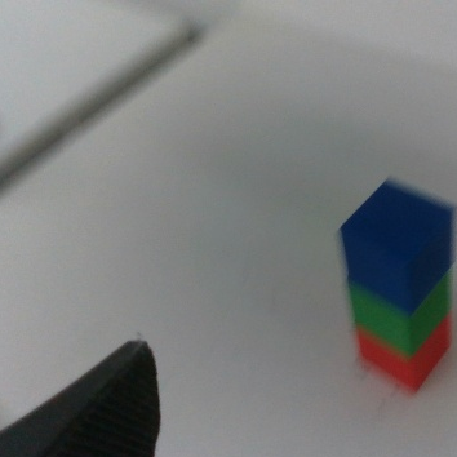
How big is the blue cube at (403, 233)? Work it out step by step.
Actual size ~ 6.7 cm
Edge pixels: (371, 291), (424, 196)
Size in the image = sqrt((424 - 371)**2 + (291 - 196)**2) = 109 px
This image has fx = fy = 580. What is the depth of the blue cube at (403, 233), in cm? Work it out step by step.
Distance from the camera = focal length * actual size / size in the image = 580 * 6.7 / 109 = 35.7 cm
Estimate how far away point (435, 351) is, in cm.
42.0
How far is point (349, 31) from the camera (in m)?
0.740
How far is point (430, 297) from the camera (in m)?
0.370
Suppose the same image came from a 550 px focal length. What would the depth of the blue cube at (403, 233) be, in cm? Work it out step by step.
Distance from the camera = focal length * actual size / size in the image = 550 * 6.7 / 109 = 33.8 cm
